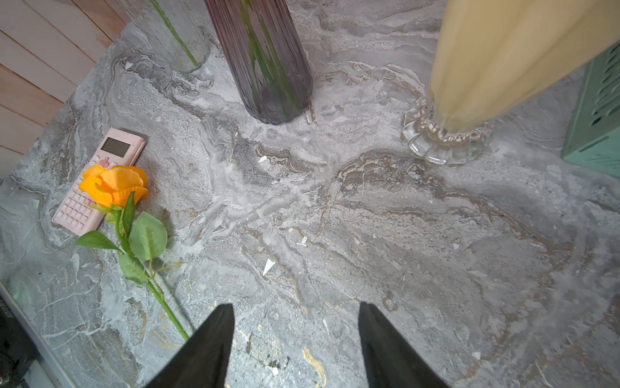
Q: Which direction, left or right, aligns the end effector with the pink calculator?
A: The answer is left.
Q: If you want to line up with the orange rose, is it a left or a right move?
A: Looks like left.
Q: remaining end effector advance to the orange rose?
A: Approx. 19.2cm.
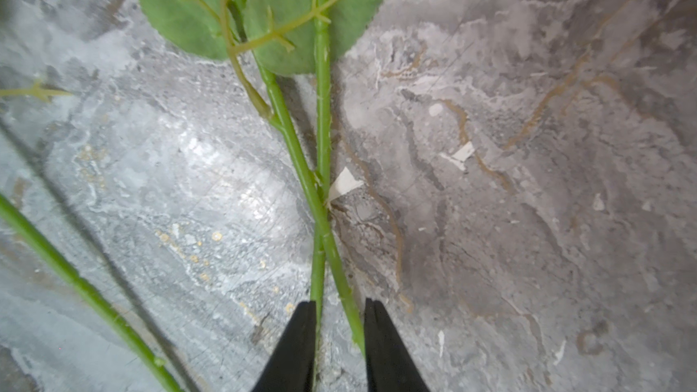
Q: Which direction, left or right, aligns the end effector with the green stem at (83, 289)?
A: The answer is left.
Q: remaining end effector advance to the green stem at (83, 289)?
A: Approx. 2.2cm.
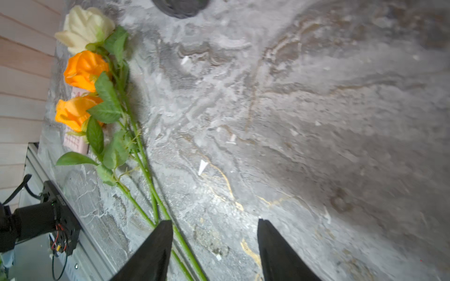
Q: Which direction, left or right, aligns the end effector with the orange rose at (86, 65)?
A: The answer is left.
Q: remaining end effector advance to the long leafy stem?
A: Approx. 14.7cm.
